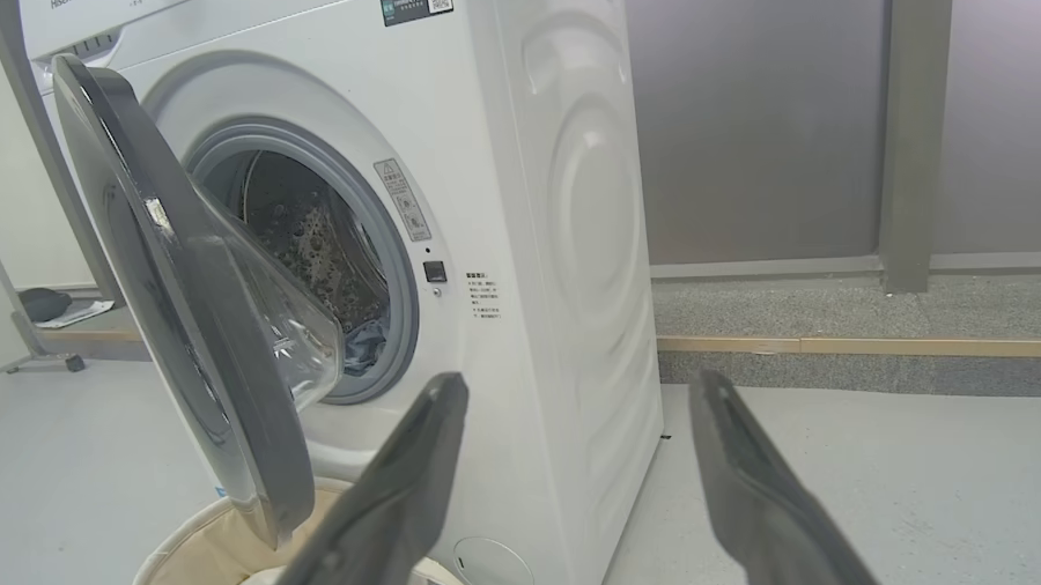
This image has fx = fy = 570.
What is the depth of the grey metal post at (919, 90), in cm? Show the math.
Real size ≈ 10.9 cm
Endpoints: (887, 89), (945, 92)
Size in pixels = √((945 - 887)² + (92 - 89)²) = 58 px
Depth = focal length · real size / size in pixels = 570 · 10.9 / 58 = 107.1 cm
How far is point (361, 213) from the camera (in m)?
0.575
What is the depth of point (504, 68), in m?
0.499
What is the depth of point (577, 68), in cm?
63.7
